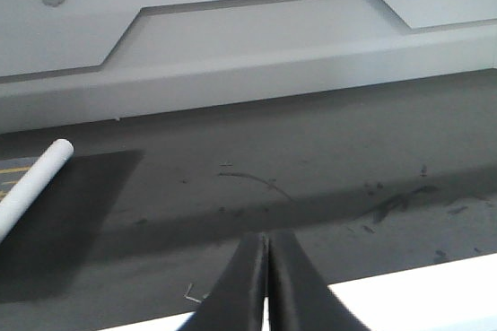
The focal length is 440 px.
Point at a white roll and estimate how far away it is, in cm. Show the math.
Pixel: (12, 207)
Opposite edges: (14, 186), (32, 200)
Span in the image = √((32 − 14)² + (200 − 186)²) = 23 px
Actual span ≈ 3.1 cm
Distance = focal length × actual span ÷ span in the image = 440 × 3.1 ÷ 23 = 59.3 cm
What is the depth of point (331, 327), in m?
0.073
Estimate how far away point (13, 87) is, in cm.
95.0
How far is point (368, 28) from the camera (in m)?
1.047
